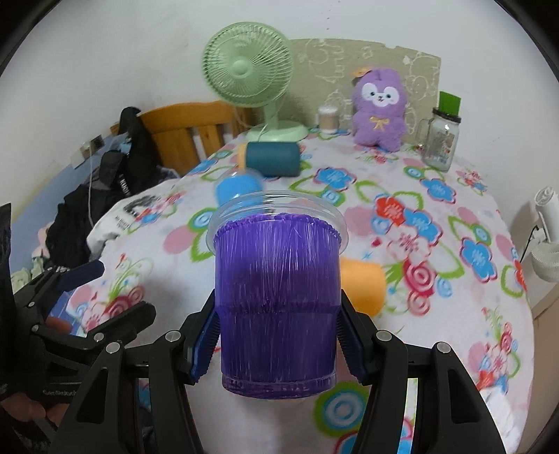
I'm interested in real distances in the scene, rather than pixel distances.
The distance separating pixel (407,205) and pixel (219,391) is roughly 14.4in.
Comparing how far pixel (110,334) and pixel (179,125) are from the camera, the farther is pixel (179,125).
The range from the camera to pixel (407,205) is 12.0in.
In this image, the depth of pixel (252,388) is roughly 2.7in.
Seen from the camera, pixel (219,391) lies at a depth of 6.2in.
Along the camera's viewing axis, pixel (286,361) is 2.8in out.
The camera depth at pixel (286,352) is 2.8in.
